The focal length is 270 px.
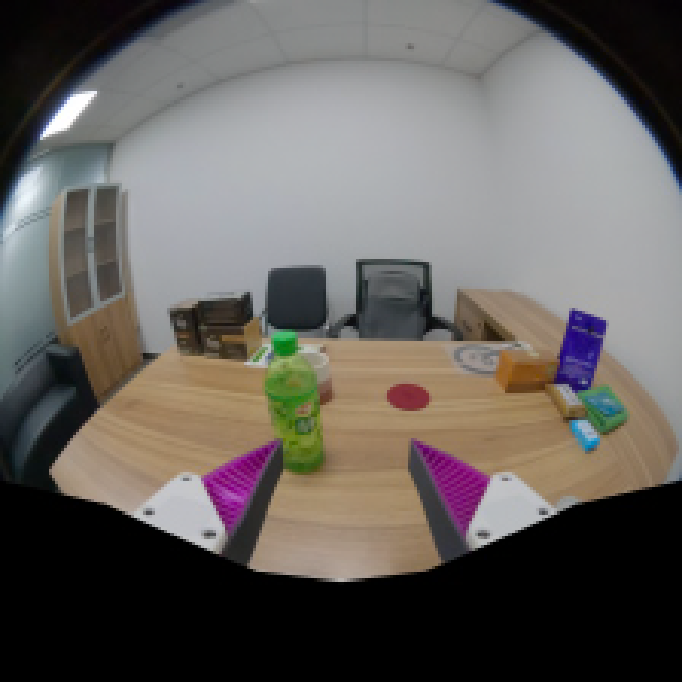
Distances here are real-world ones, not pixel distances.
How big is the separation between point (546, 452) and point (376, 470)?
298mm

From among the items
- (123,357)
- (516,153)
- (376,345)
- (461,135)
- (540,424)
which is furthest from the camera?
(123,357)

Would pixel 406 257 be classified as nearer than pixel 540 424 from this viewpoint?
No

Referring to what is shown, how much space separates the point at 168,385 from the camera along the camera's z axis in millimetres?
541

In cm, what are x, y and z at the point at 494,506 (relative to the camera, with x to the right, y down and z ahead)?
(5.2, 5.8, 6.6)

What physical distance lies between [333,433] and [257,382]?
236 millimetres

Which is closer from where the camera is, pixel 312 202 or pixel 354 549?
pixel 354 549

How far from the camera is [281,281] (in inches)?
62.11

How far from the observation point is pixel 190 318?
0.636 m

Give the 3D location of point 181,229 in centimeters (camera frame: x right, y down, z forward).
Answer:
(-128.4, -87.1, 169.2)

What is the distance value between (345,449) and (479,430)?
232 mm

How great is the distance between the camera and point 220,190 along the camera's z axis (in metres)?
1.568

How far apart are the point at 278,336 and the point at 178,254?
207.3 cm

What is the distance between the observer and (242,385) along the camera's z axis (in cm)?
55.6

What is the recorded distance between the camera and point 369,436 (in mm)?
410

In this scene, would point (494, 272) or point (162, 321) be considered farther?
point (162, 321)

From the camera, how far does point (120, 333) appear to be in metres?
1.832

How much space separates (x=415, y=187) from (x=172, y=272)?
1.986 meters

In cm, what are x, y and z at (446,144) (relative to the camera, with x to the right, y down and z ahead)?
(71.0, -133.9, 134.5)

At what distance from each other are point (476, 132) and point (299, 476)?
7.161 feet

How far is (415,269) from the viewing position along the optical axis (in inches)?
55.75

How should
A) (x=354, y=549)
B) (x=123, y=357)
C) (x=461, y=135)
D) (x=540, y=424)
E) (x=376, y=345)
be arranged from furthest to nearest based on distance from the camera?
(x=123, y=357)
(x=461, y=135)
(x=376, y=345)
(x=540, y=424)
(x=354, y=549)

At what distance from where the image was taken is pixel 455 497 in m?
0.086
